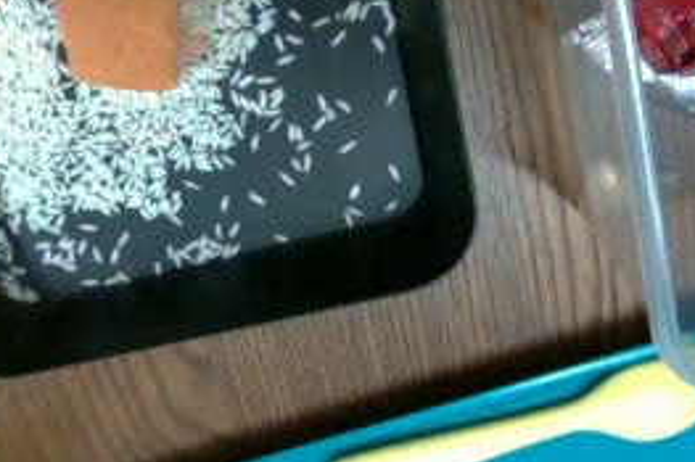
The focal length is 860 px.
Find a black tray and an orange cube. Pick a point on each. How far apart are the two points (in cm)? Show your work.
Black tray: pixel (3, 336), depth ~ 31.5 cm
Orange cube: pixel (117, 3), depth ~ 26.4 cm
Gap across the image ~ 11.9 cm
Depth gap = 31.5 - 26.4 = 5.1 cm
Straight-line distance = sqrt(gap across the image**2 + depth gap**2) = sqrt(11.9**2 + 5.1**2) = 12.9 cm
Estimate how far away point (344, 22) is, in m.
0.287
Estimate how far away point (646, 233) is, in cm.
21.1
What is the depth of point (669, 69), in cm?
25.2
